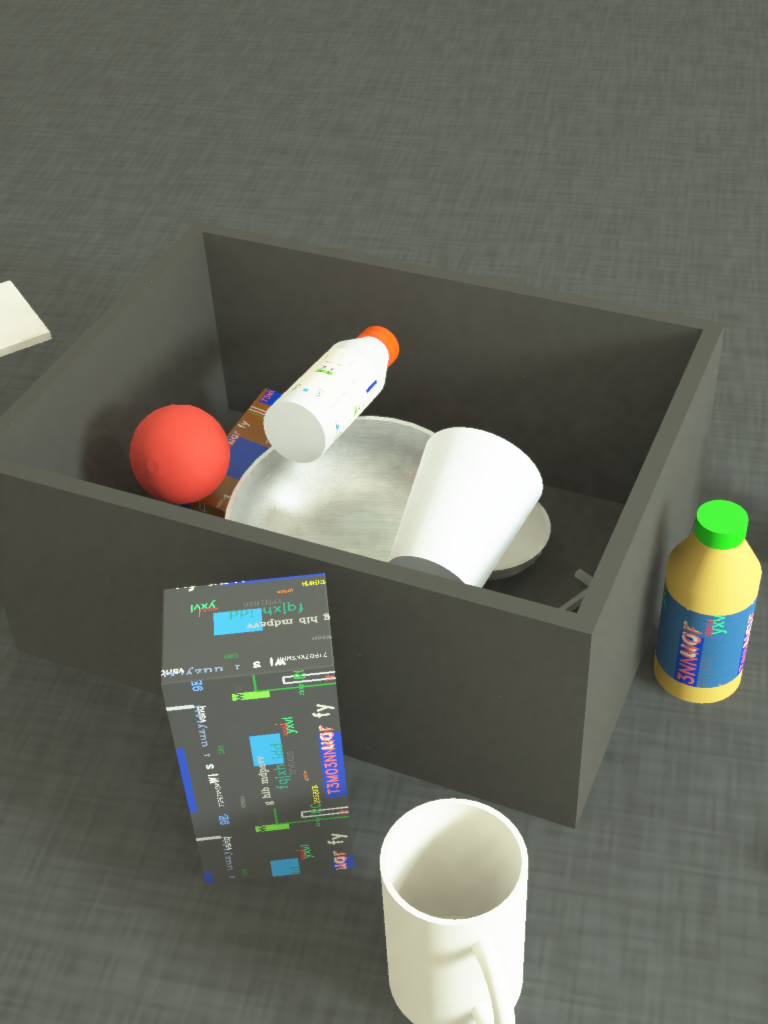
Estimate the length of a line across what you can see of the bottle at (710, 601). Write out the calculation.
Actual size ≈ 5.5 cm
Edge pixels: (663, 595), (754, 607)
Size in the image = √((754 − 663)² + (607 − 595)²) = 92 px
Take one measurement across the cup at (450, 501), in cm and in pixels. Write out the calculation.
Actual size ≈ 6.8 cm
Edge pixels: (412, 489), (521, 524)
Size in the image = √((521 − 412)² + (524 − 489)²) = 114 px
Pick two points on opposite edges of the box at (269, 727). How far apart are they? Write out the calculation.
Actual size ≈ 8.7 cm
Edge pixels: (173, 737), (339, 720)
Size in the image = √((339 − 173)² + (737 − 720)²) = 167 px
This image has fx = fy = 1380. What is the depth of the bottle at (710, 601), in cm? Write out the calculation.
Distance from the camera = focal length × actual size ÷ size in the image = 1380 × 5.5 ÷ 92 = 82.5 cm
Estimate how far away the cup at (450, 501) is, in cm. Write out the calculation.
Distance from the camera = focal length × actual size ÷ size in the image = 1380 × 6.8 ÷ 114 = 82.3 cm
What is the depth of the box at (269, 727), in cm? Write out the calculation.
Distance from the camera = focal length × actual size ÷ size in the image = 1380 × 8.7 ÷ 167 = 71.9 cm
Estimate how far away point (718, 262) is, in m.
1.28
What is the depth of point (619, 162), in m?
1.43
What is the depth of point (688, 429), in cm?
86.7
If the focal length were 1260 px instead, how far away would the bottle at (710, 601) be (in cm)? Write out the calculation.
Distance from the camera = focal length × actual size ÷ size in the image = 1260 × 5.5 ÷ 92 = 75.3 cm
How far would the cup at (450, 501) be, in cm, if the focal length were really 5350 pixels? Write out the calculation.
Distance from the camera = focal length × actual size ÷ size in the image = 5350 × 6.8 ÷ 114 = 319.1 cm
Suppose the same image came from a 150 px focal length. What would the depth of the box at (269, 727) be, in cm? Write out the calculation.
Distance from the camera = focal length × actual size ÷ size in the image = 150 × 8.7 ÷ 167 = 7.8 cm
